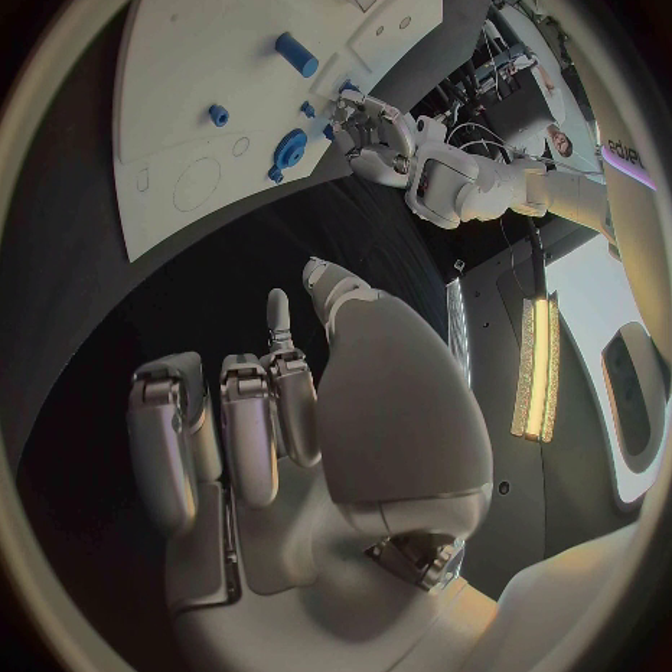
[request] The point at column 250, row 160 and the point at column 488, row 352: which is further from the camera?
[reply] point at column 488, row 352
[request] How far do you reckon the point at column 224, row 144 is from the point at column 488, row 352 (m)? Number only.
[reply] 2.179
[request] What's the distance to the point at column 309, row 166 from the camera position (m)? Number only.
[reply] 0.362
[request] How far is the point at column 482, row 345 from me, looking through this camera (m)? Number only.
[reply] 1.685
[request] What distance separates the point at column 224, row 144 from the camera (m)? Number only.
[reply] 0.149
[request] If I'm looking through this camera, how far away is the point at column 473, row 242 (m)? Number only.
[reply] 2.350
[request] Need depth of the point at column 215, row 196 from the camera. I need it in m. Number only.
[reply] 0.203
